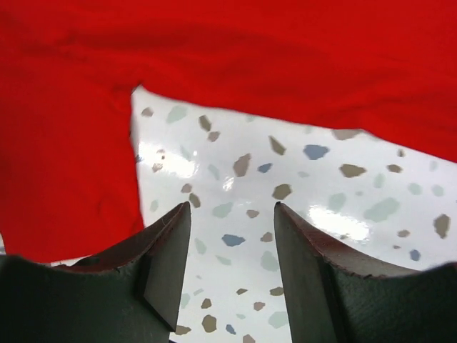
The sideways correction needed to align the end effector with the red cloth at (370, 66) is 0.097 m right.
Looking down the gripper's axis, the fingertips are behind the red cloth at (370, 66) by 0.103 m.
